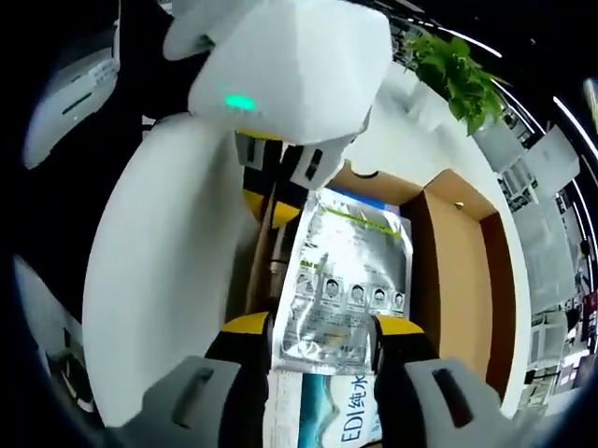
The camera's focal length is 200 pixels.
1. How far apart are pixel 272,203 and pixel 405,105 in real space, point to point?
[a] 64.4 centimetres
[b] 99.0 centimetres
a
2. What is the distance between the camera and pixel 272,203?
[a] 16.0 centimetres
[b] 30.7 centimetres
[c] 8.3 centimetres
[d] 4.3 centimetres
a
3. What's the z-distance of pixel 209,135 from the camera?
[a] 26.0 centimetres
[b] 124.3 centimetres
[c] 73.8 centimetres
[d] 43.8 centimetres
a
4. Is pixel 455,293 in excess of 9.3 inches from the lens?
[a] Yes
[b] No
b
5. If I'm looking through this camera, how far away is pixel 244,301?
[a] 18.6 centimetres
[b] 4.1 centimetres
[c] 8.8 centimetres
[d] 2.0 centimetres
a
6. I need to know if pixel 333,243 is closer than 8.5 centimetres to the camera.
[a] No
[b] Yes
a
